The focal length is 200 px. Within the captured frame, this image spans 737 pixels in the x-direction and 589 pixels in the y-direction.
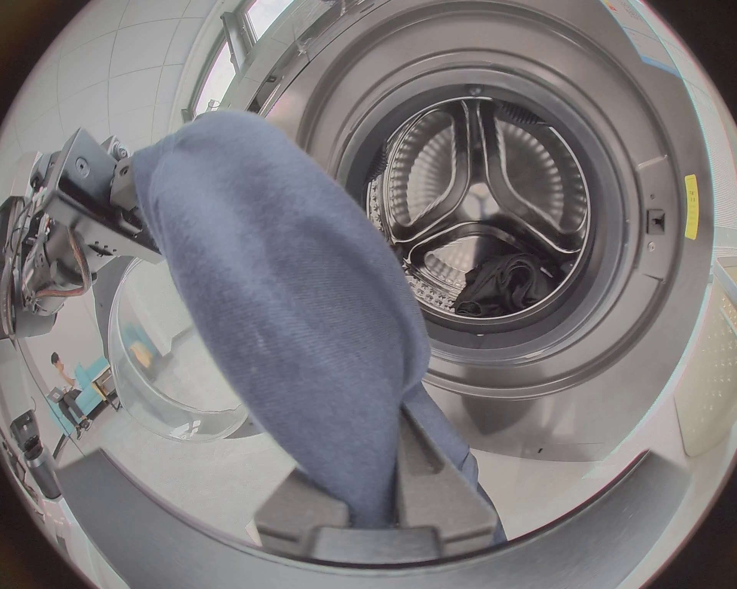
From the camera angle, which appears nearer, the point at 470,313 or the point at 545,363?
the point at 545,363

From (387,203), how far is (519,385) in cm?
49.3

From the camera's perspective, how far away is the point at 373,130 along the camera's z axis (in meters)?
0.166

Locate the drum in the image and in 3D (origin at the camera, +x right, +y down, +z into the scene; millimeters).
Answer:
(498, 283), at (204, -16, 282)

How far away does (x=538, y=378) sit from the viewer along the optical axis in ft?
0.632

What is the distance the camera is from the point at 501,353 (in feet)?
0.713

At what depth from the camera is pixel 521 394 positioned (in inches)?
8.45

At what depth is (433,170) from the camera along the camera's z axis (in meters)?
0.405

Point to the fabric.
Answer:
(308, 322)

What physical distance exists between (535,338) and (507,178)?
0.323 m

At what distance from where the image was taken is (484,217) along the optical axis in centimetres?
38.4

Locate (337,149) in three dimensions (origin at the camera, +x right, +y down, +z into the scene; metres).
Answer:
(-0.038, -0.170, 0.202)

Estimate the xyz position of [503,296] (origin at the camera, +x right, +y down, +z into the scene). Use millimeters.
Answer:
(205, 4, 273)

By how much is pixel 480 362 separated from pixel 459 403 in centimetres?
11.0

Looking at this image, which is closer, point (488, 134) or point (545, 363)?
point (545, 363)

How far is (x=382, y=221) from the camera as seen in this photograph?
53.4cm

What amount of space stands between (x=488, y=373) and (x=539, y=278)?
150 mm

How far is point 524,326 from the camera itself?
0.219 metres

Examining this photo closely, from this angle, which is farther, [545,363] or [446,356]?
[446,356]
